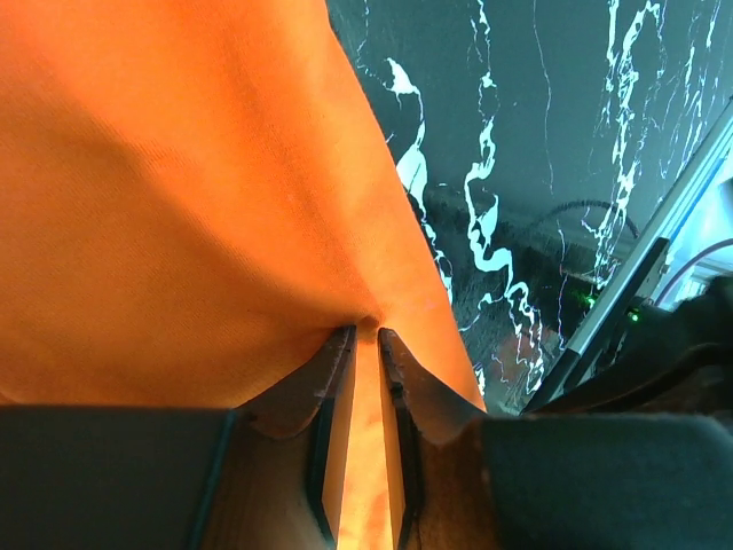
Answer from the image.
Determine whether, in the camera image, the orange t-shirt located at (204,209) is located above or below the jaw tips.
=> Above
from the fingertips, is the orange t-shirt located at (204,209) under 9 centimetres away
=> Yes
